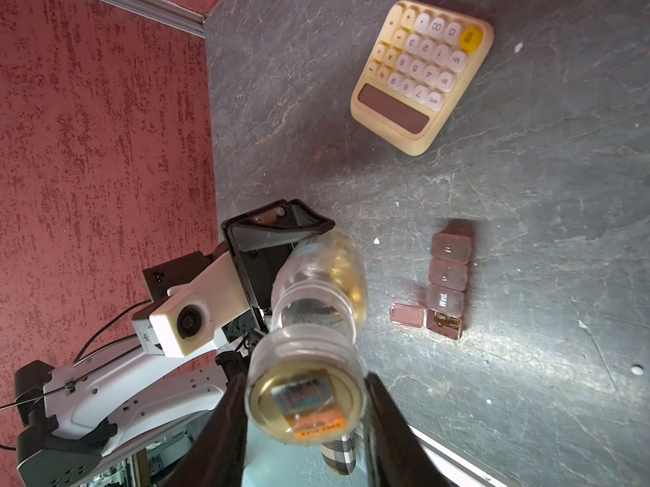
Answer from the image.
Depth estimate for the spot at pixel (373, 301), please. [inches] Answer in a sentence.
The spot at pixel (373, 301) lies at roughly 16.6 in from the camera.

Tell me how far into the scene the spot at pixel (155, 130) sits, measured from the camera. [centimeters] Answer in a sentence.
Relative to the camera, the spot at pixel (155, 130) sits at a depth of 65.7 cm.

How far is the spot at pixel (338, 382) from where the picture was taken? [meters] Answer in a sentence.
Measured from the camera, the spot at pixel (338, 382) is 0.085 m away.

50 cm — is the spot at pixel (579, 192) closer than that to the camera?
yep

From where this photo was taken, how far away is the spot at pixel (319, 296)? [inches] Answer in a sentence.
The spot at pixel (319, 296) lies at roughly 4.7 in from the camera.

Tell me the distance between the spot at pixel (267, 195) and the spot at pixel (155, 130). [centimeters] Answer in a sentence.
The Euclidean distance from the spot at pixel (267, 195) to the spot at pixel (155, 130) measures 36.5 cm.

